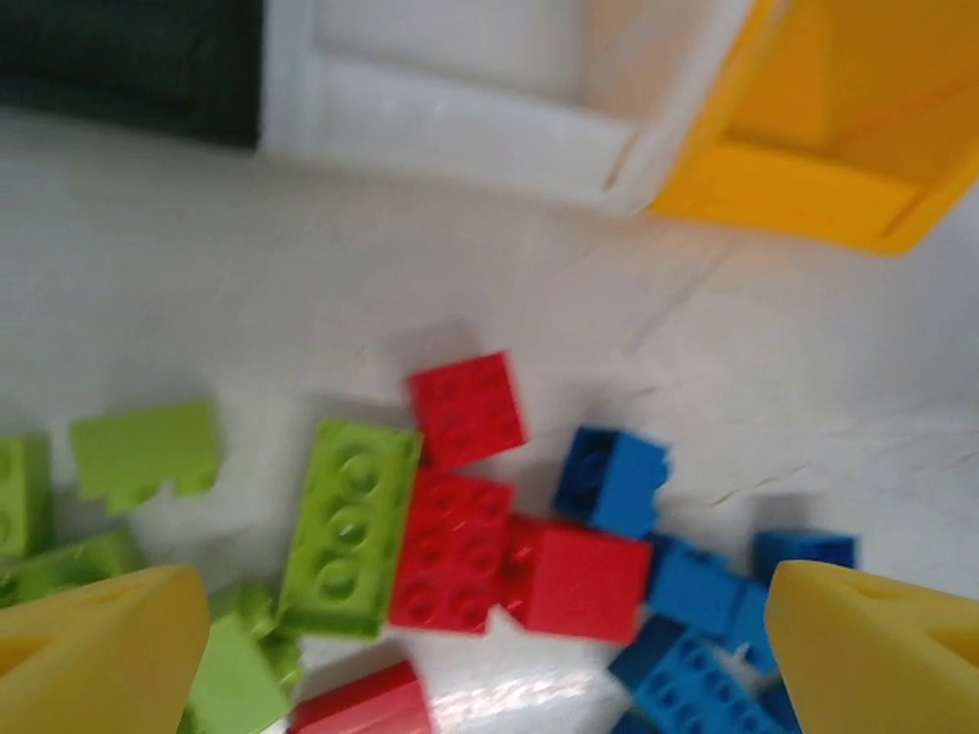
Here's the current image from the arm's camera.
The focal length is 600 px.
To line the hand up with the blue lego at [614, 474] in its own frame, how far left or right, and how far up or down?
Right by 4.2 cm, down by 4.1 cm.
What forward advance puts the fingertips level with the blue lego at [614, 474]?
8.8 cm.
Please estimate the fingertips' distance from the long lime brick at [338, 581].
10.4 cm.
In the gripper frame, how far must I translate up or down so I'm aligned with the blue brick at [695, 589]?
Down by 7.9 cm.
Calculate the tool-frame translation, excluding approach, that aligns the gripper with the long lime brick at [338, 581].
Left by 4.4 cm, down by 6.6 cm.
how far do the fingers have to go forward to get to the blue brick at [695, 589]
7.7 cm.
